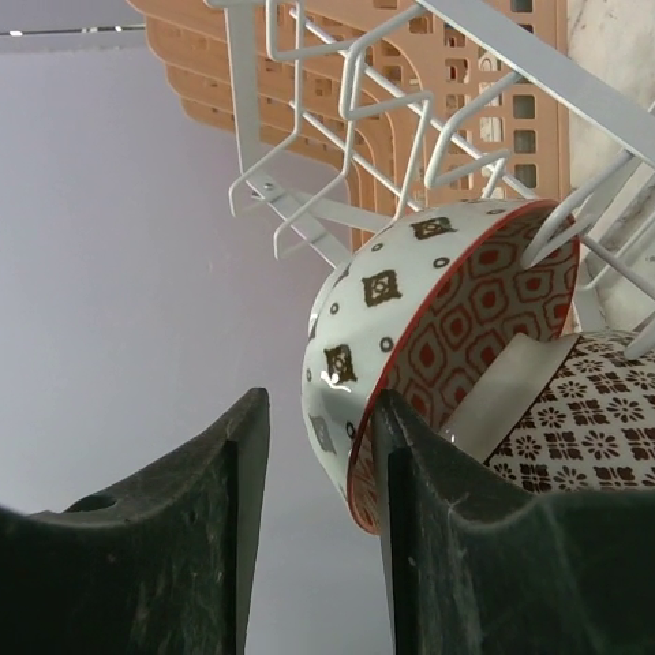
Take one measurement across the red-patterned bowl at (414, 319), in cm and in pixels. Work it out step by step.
Actual size ~ 9.4 cm
Edge pixels: (313, 446), (542, 201)
Apparent size = sqrt((542 - 313)**2 + (446 - 201)**2) = 335 px
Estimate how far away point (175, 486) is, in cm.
8.1
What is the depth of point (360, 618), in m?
0.674
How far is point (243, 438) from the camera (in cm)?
10.4
